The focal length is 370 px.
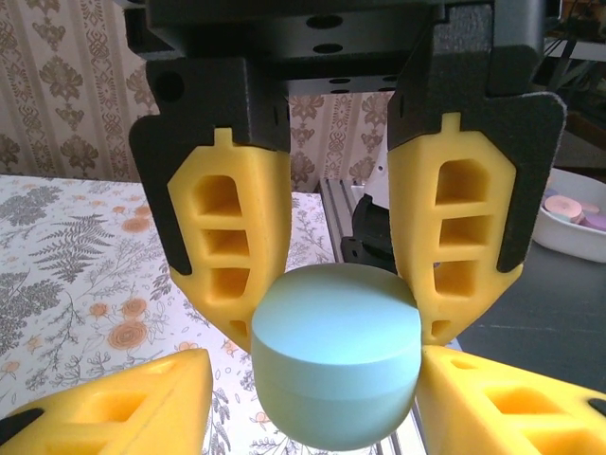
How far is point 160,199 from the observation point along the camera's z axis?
81mm

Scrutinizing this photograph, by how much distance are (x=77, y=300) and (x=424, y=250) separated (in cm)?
47.3

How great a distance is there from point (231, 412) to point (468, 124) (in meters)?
0.35

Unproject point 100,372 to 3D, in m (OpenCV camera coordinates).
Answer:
(-0.206, 0.144, 0.366)

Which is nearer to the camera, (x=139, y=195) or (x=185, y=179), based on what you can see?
(x=185, y=179)

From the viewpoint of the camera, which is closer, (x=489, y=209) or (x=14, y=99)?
(x=489, y=209)

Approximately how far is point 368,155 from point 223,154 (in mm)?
703

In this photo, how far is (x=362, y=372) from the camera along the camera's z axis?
0.07m

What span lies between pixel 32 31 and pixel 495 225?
0.77 metres

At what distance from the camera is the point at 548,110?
0.07 meters

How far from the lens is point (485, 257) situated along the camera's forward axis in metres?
0.08

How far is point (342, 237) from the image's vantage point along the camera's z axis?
606 millimetres

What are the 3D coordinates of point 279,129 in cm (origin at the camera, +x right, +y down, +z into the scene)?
(-0.7, -2.8, 10.3)

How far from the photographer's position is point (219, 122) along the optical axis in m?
0.07

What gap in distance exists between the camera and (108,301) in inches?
17.36

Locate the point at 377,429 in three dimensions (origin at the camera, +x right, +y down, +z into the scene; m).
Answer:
(0.014, 0.041, 0.075)

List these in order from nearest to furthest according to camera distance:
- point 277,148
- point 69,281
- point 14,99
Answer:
1. point 277,148
2. point 69,281
3. point 14,99

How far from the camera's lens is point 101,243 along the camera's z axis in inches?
20.81

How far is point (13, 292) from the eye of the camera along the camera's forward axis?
0.44 metres

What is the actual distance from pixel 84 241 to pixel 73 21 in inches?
14.00

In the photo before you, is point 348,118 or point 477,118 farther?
point 348,118

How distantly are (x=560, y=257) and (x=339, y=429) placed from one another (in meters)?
0.72

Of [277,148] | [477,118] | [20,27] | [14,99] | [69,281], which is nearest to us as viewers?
[477,118]
